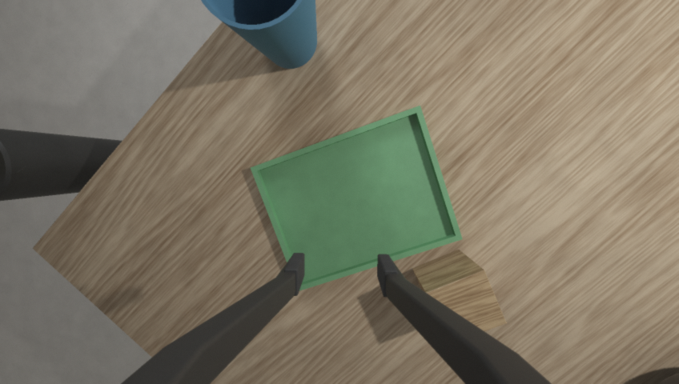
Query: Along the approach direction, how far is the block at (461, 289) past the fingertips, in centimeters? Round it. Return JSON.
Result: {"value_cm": 10}
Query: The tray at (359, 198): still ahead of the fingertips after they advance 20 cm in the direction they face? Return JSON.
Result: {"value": false}
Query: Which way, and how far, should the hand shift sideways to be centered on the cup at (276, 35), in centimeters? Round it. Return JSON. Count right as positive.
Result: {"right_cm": -5}
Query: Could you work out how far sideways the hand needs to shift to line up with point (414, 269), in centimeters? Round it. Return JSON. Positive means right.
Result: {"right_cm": 9}
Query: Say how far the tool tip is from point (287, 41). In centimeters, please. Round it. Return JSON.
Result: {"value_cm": 18}
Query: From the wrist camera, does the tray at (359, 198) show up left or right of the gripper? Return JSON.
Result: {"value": "right"}
